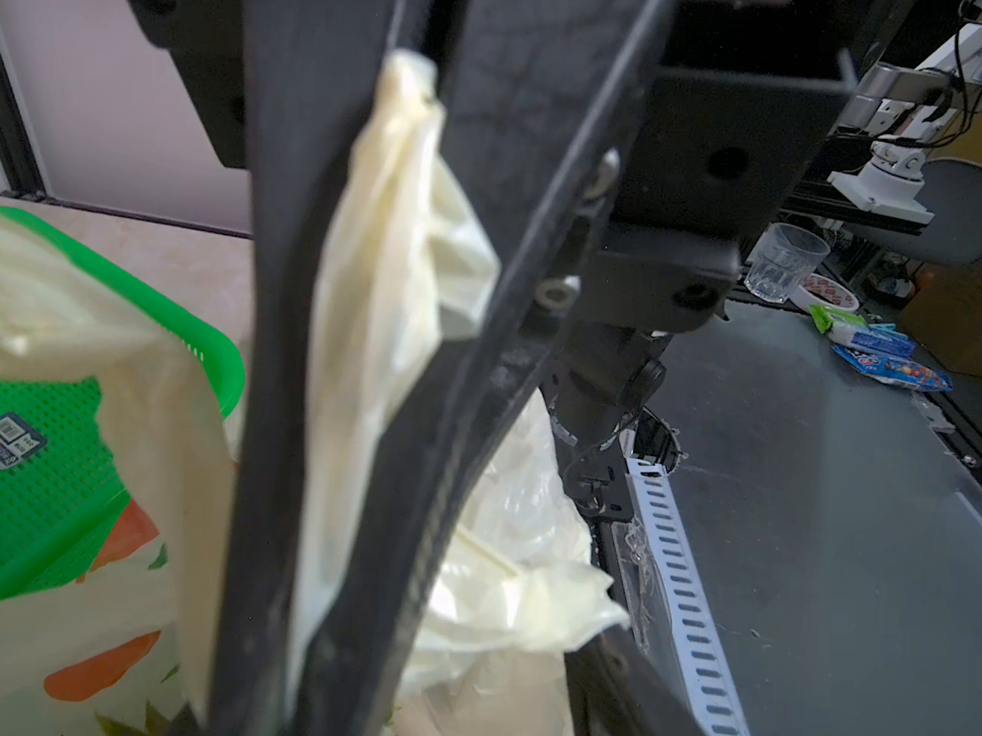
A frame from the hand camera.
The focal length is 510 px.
Would you say the plastic bag near (438, 264) is less than 4cm from the gripper's fingertips?
Answer: no
